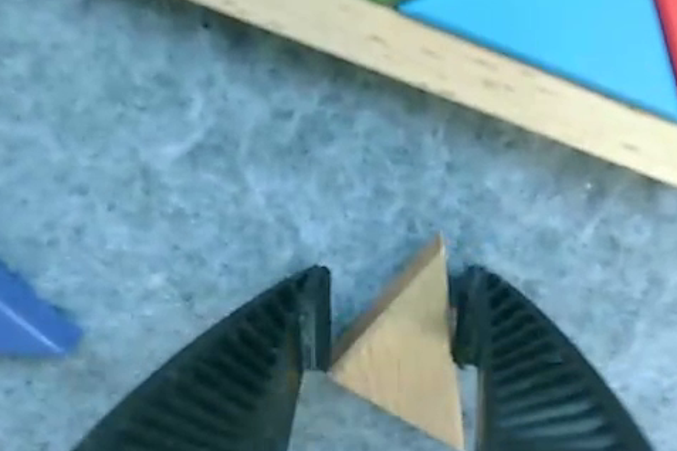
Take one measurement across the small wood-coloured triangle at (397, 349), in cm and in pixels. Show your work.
Real size ≈ 2.1 cm
Edge pixels: (335, 356), (449, 344)
Apparent size = √((449 − 335)² + (356 − 344)²) = 115 px
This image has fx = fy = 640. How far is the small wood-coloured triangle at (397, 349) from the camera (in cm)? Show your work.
Distance = focal length × real size / apparent size = 640 × 2.1 / 115 = 11.7 cm
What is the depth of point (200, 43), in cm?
10.6
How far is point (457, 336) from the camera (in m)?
0.112
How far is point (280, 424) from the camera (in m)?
0.097
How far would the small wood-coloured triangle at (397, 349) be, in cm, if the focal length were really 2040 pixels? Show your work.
Distance = focal length × real size / apparent size = 2040 × 2.1 / 115 = 37.3 cm
